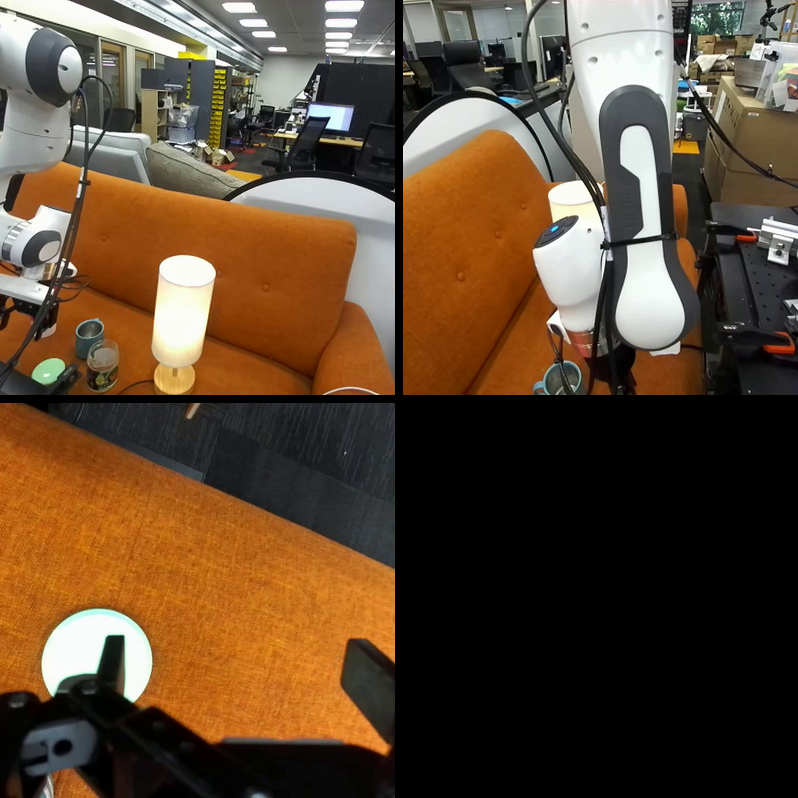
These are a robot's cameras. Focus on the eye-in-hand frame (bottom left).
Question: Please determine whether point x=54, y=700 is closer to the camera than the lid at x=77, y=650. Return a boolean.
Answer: true

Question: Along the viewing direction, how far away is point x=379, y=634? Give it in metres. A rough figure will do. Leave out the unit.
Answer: 0.40

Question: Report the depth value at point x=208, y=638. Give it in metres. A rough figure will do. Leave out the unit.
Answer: 0.34

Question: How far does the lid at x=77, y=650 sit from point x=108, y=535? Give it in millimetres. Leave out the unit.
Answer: 94

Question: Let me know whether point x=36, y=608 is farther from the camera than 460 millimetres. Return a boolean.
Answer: false

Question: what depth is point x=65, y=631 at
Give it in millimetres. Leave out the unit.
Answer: 300

